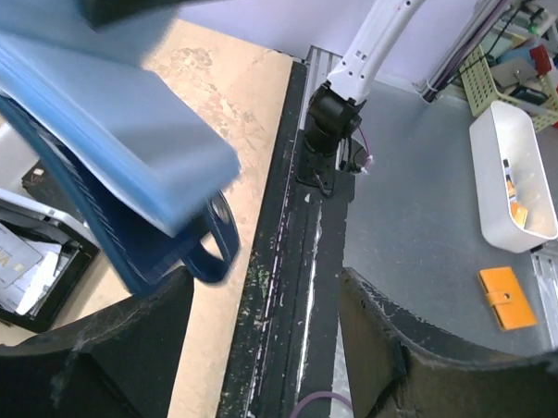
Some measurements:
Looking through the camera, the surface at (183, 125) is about 131 mm away.
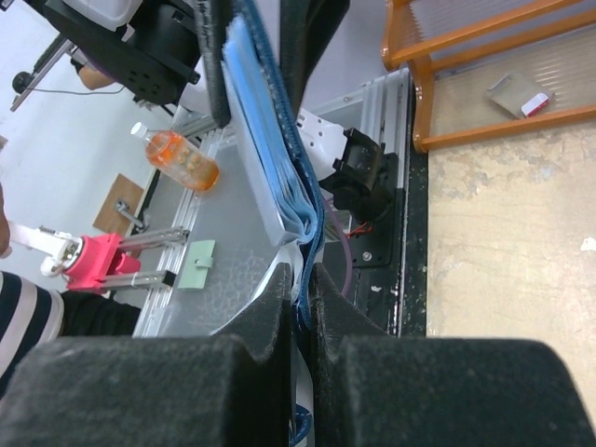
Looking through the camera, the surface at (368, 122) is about 681 mm away.
